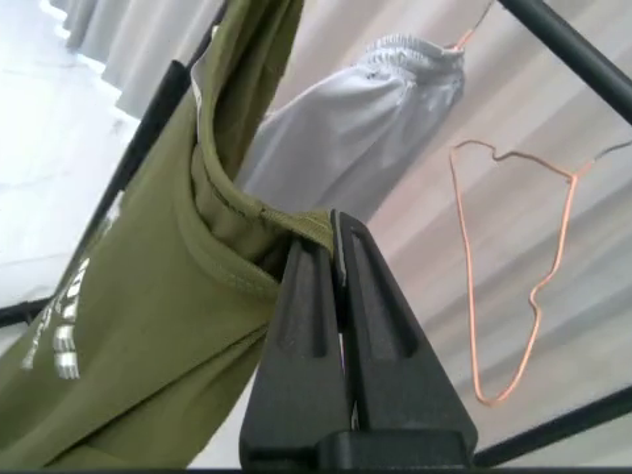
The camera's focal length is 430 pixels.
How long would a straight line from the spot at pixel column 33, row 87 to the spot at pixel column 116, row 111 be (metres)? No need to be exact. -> 0.3 meters.
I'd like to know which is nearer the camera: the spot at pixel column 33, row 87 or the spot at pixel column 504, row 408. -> The spot at pixel column 504, row 408.
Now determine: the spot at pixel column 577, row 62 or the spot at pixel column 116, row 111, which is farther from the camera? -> The spot at pixel column 116, row 111.
